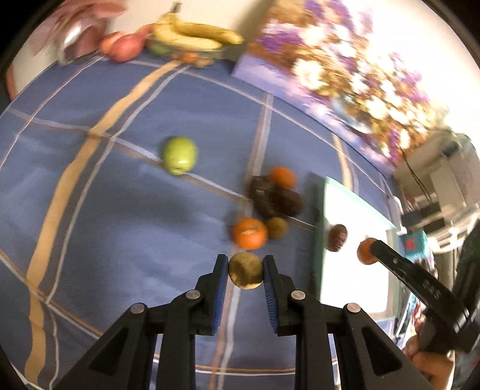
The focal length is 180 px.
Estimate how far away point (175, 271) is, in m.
0.165
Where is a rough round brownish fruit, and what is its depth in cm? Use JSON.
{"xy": [245, 265], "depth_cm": 11.0}
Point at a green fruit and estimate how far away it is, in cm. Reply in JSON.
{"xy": [180, 154], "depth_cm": 18.1}
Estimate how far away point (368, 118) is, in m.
0.349
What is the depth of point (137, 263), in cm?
15.1
